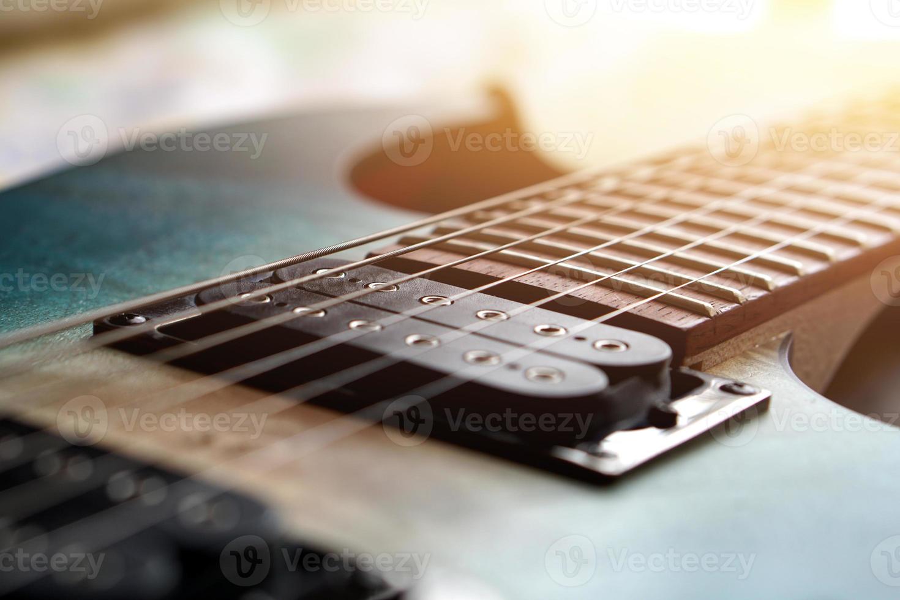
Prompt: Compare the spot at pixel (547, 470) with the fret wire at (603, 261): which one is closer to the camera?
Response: the spot at pixel (547, 470)

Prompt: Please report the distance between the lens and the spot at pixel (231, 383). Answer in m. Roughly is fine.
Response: 0.18 metres

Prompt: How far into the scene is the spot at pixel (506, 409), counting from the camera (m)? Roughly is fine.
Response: 0.17 metres

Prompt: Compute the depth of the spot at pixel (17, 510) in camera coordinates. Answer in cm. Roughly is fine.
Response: 15 centimetres

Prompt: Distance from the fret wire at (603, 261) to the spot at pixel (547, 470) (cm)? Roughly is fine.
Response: 6 centimetres

